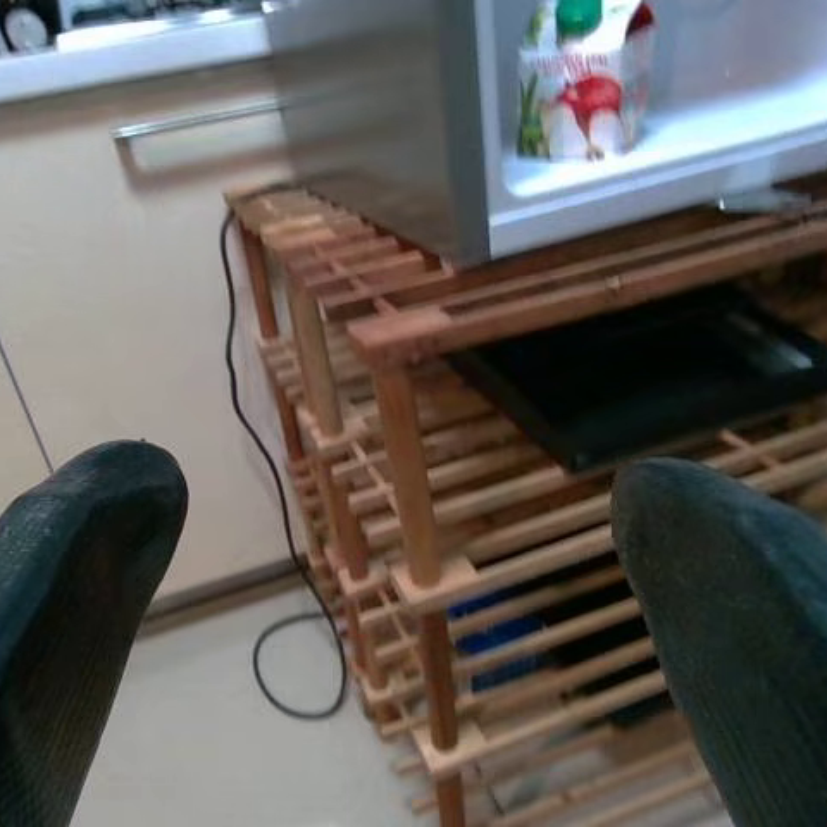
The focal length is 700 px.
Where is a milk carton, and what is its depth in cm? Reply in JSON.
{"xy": [583, 81], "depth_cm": 44.4}
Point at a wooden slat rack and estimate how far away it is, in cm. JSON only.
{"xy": [472, 481], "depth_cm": 57.0}
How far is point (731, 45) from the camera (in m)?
0.601
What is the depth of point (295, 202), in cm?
69.8
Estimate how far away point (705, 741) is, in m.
0.080
